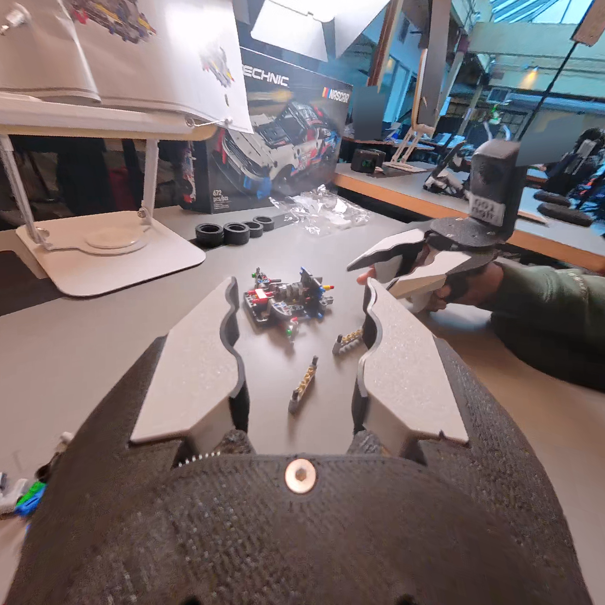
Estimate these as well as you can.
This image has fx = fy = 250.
Q: What's the depth to pixel <43, 44>?
A: 213 mm
Q: What's the depth to pixel <185, 14>?
A: 308 mm
Q: What's the depth to pixel <319, 279>?
A: 310 mm
